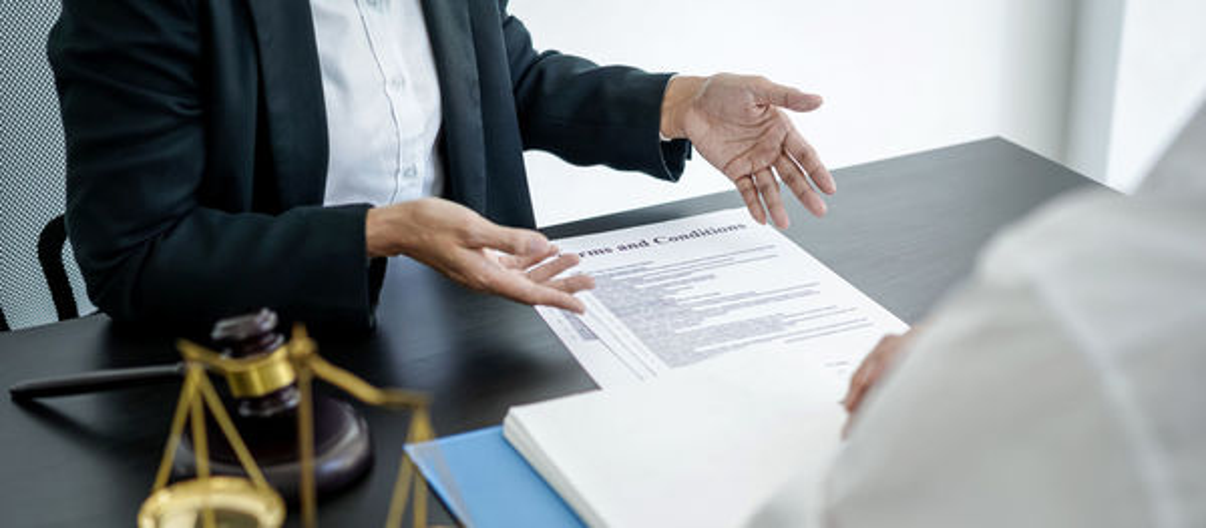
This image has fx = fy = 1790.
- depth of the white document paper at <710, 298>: 1.27 metres
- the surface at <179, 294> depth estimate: 1.27 metres
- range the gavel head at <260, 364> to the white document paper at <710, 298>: 0.43 metres
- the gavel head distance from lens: 0.93 metres
